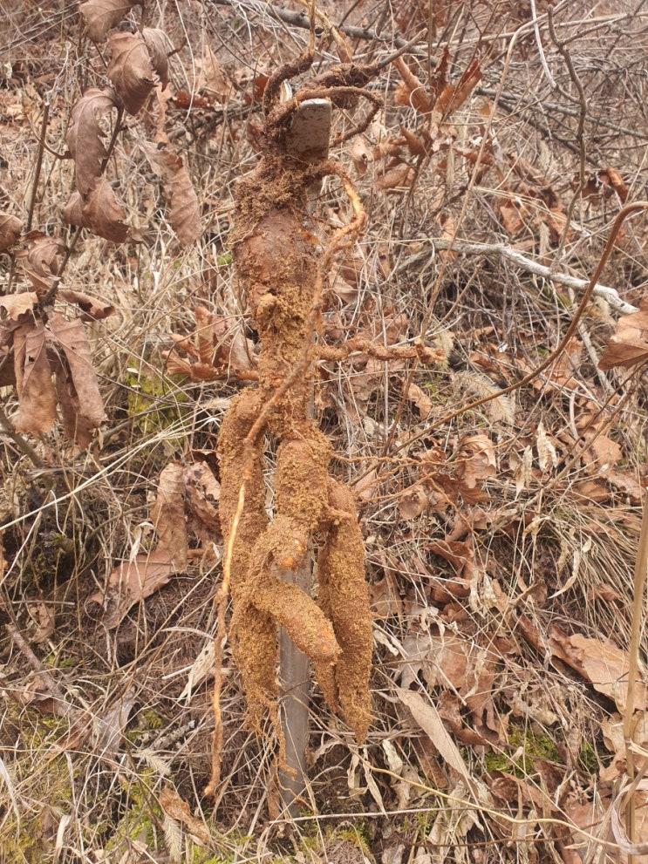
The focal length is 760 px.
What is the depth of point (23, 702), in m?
0.76
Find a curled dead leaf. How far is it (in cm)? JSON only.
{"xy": [33, 379], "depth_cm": 65.2}
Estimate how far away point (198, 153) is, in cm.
110.6
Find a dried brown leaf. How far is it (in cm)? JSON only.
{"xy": [79, 368], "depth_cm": 66.1}
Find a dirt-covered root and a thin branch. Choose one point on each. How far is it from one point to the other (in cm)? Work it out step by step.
Dirt-covered root: at (244, 540), depth ≈ 54.3 cm
Thin branch: at (528, 267), depth ≈ 81.6 cm
Difference across the image ≈ 37.5 cm
Depth difference = 81.6 − 54.3 = 27.3 cm
Distance = √(difference across the image² + depth difference²) = √(37.5² + 27.3²) = 46.4 cm
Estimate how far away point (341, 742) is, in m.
0.71
